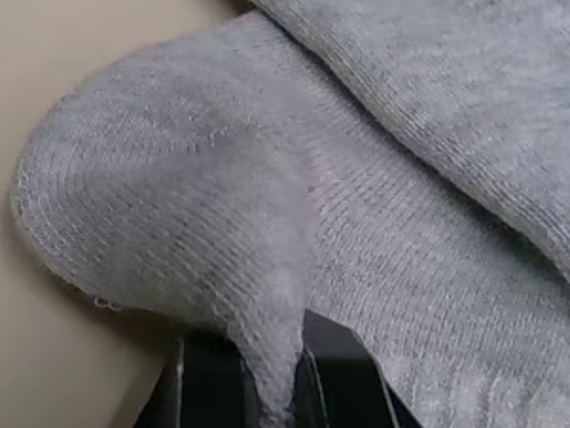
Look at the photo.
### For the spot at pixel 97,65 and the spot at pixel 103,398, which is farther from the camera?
spot at pixel 97,65

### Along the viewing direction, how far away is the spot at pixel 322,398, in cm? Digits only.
7.0

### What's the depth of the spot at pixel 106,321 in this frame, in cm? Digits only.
9.8

